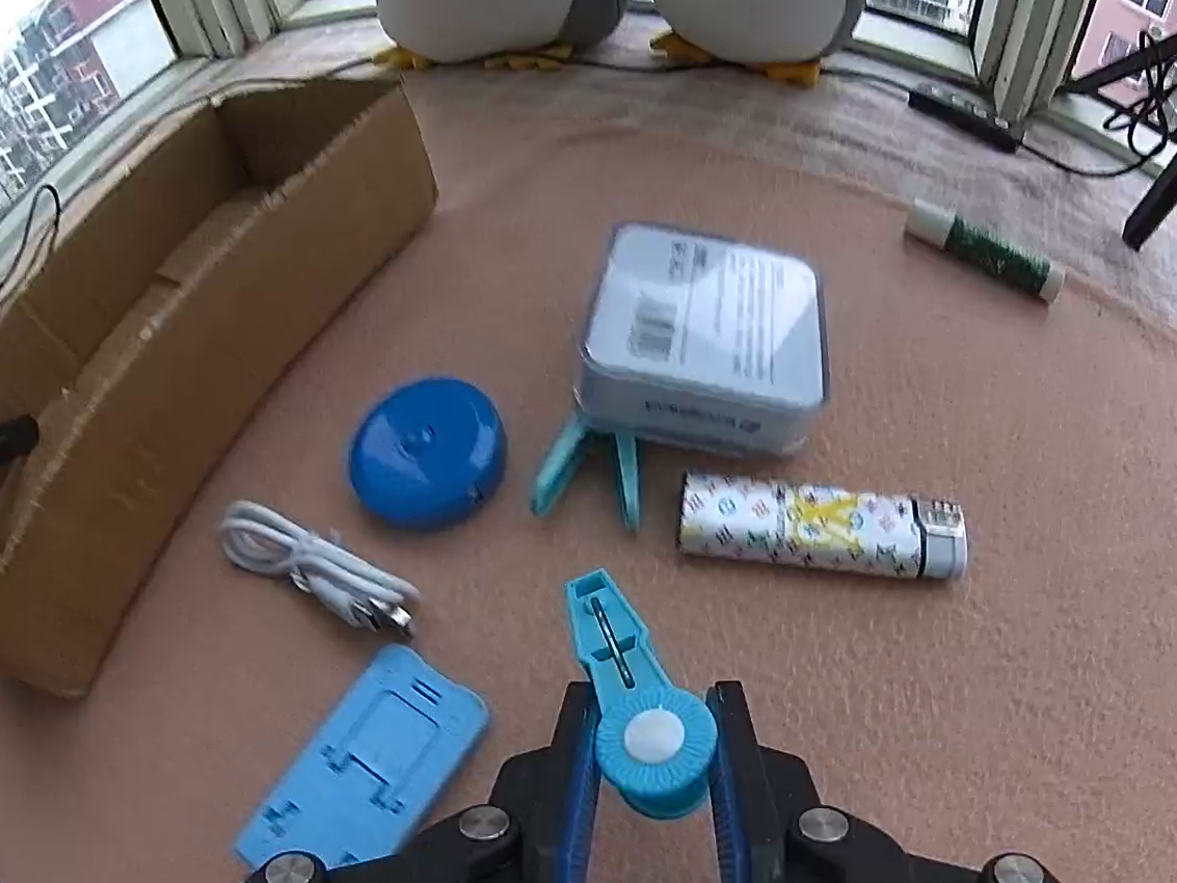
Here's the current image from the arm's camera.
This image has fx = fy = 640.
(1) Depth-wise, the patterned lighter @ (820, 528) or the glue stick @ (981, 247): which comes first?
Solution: patterned lighter
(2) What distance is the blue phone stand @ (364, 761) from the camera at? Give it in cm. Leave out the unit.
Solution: 14.7
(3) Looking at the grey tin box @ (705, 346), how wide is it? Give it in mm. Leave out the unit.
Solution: 68
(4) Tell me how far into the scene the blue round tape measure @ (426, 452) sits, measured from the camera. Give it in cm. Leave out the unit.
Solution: 18.1
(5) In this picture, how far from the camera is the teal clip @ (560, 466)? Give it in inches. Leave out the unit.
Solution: 7.0
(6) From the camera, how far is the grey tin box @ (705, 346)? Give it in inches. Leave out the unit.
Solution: 6.7
